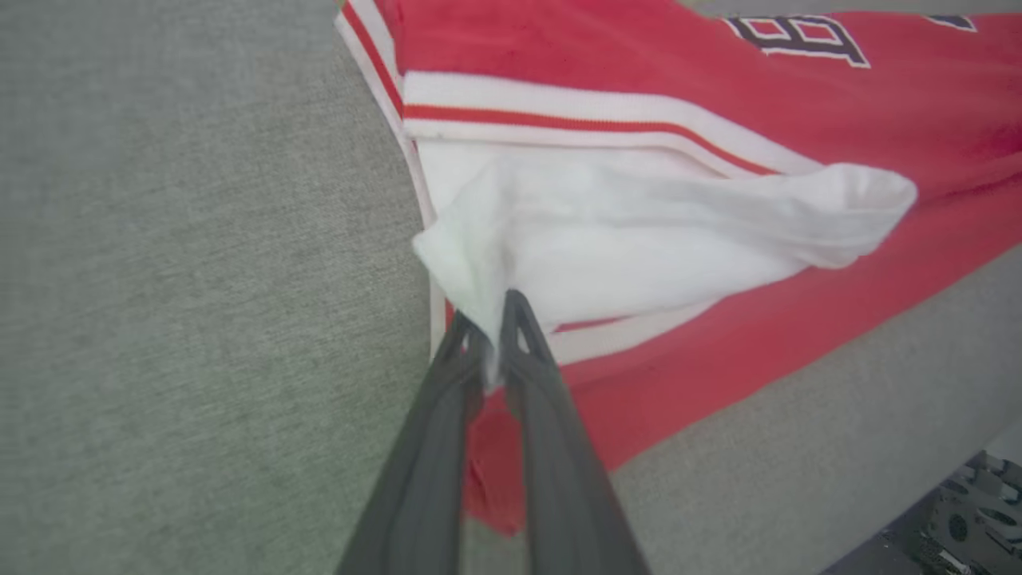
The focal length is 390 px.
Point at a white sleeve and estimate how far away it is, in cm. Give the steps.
Location: (638, 232)
Endpoints: (652, 159), (683, 308)
Size in pixels = √((683 - 652)² + (308 - 159)²) = 152 px
Physical size ≈ 5.1 cm
Depth = focal length · physical size / size in pixels = 390 · 5.1 / 152 = 13.1 cm
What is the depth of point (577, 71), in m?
0.13
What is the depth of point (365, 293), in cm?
12.3
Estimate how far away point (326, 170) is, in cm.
13.0
